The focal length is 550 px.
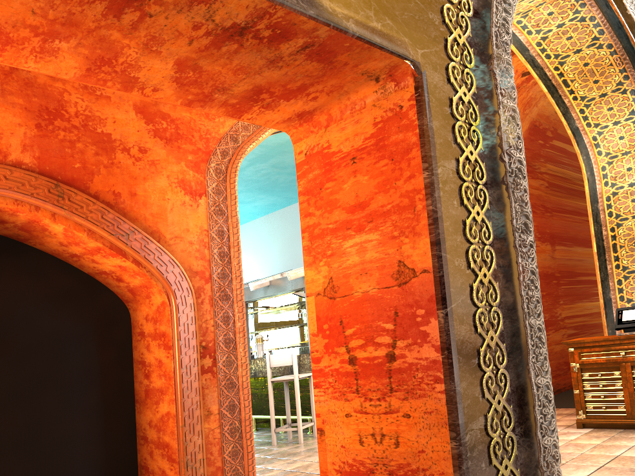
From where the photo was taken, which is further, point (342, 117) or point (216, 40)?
point (342, 117)

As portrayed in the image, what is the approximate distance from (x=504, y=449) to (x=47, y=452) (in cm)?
412

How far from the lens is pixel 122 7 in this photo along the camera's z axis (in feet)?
7.90

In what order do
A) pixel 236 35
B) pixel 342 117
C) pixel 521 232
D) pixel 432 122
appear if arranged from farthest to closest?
pixel 342 117 > pixel 521 232 > pixel 432 122 > pixel 236 35

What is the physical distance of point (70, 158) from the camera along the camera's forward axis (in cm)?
503

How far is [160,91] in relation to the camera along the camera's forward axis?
123 inches

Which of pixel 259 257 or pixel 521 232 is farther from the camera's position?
pixel 259 257

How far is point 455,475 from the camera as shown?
8.22 ft

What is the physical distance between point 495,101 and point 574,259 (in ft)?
26.3

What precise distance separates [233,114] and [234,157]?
2.48 meters

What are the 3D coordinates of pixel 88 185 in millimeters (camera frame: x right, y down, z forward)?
(-1806, -410, 5067)

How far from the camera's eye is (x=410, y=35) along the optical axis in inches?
112

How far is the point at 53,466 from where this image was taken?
521 cm

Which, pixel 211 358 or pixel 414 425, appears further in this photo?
pixel 211 358

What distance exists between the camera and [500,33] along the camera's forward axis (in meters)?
3.24

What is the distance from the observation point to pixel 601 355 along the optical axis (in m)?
5.66

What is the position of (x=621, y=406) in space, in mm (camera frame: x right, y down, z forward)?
(3354, 1875, 5455)

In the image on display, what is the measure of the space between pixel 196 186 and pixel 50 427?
7.92 ft

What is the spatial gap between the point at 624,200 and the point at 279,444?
5.77m

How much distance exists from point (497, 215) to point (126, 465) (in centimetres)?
432

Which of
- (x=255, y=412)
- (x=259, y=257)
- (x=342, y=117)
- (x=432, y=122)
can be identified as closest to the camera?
(x=432, y=122)

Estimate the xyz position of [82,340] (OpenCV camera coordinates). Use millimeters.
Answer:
(-2057, 949, 5565)

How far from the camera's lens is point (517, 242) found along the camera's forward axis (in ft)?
9.70
